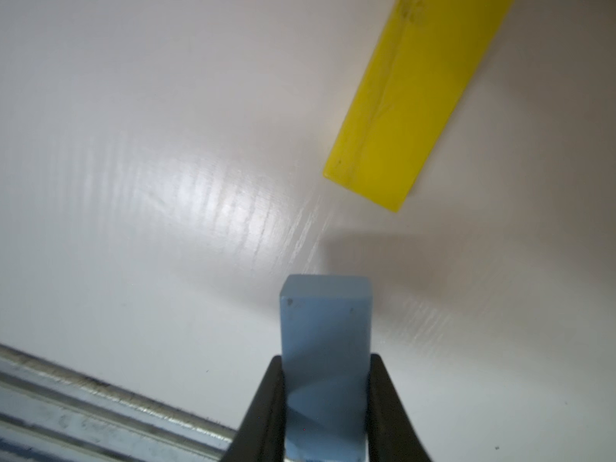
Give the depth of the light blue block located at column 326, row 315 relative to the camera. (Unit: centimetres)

8 cm

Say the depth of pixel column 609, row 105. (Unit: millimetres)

85 mm

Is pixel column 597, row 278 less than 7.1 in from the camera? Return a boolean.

true

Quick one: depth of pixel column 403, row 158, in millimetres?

84 mm

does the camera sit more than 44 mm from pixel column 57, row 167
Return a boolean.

true

